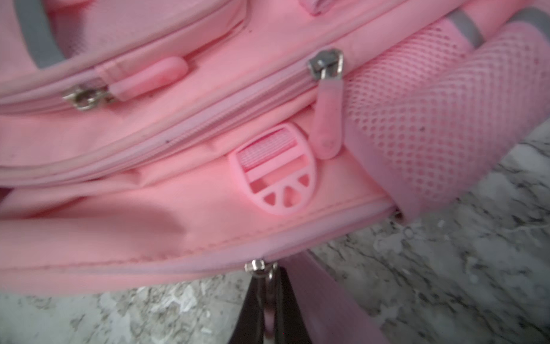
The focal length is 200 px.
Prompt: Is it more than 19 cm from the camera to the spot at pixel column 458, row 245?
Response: No.

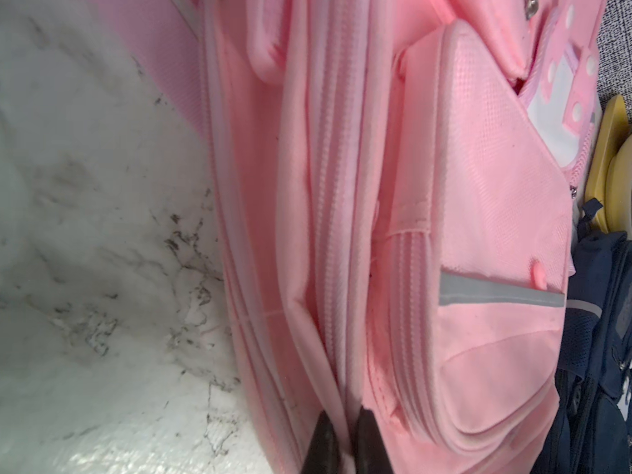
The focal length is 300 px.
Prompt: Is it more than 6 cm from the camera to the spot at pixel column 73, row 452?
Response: Yes.

